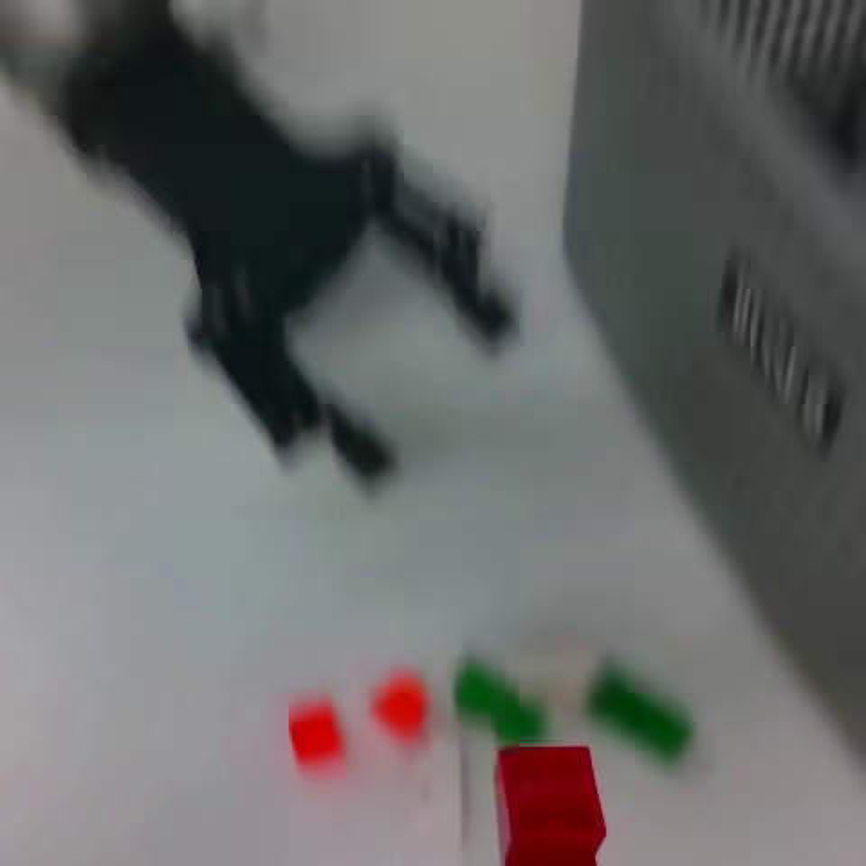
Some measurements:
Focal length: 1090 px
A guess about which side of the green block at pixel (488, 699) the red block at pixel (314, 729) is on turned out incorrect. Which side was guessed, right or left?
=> Right
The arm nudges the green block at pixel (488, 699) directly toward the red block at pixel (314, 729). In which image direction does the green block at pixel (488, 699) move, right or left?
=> Left
